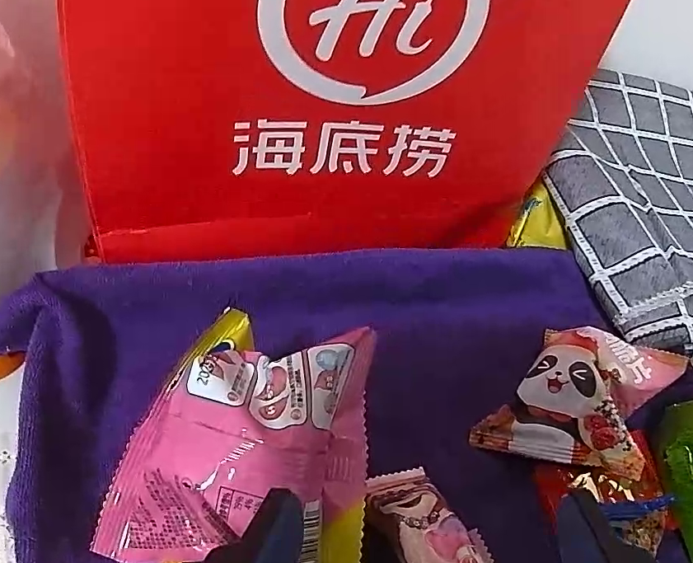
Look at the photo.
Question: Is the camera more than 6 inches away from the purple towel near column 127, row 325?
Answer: Yep.

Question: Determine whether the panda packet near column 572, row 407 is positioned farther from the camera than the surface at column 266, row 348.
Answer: Nope.

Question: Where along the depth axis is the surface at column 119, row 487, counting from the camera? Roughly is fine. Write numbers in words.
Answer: Six inches.

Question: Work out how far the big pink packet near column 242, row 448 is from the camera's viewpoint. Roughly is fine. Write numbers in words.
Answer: Five inches.

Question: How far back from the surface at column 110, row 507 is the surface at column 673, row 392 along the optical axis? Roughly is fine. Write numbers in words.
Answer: Three inches.

